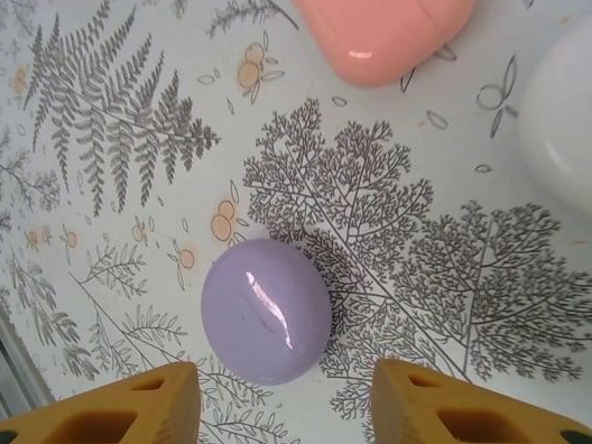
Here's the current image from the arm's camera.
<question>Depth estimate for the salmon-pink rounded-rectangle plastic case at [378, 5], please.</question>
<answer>Around 11.7 centimetres</answer>
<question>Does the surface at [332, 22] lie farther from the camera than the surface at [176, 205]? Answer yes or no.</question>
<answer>No</answer>
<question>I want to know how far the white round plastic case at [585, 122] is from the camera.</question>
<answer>Around 9.5 centimetres</answer>
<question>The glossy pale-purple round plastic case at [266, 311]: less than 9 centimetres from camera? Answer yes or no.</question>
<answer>No</answer>
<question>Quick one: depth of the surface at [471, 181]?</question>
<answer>Around 12.5 centimetres</answer>
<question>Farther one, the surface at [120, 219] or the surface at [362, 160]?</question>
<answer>The surface at [120, 219]</answer>
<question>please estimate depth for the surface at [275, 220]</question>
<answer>Around 16.2 centimetres</answer>
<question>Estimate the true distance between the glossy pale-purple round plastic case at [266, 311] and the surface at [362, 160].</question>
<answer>Around 5.7 centimetres</answer>
